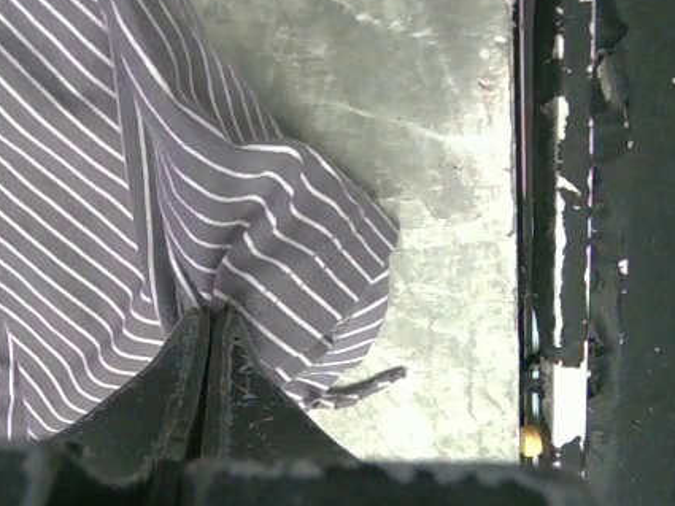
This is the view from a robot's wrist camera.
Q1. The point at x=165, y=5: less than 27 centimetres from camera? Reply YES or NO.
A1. YES

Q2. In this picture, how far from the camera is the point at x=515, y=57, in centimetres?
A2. 19

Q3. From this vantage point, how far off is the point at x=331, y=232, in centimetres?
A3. 19

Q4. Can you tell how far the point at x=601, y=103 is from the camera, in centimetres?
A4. 20

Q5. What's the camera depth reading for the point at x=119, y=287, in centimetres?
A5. 20

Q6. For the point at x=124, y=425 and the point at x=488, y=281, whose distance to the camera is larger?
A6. point at x=488, y=281

